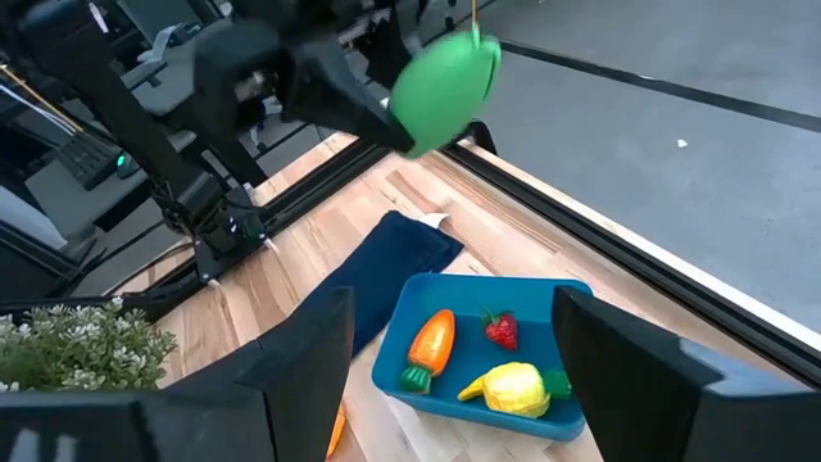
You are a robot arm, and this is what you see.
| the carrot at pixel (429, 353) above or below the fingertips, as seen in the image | Below |
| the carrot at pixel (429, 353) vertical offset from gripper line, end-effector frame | Down 0.200 m |
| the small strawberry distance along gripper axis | 0.254 m |
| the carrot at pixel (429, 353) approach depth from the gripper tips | 0.245 m |
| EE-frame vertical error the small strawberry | Down 0.171 m |
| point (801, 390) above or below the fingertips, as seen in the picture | Below |
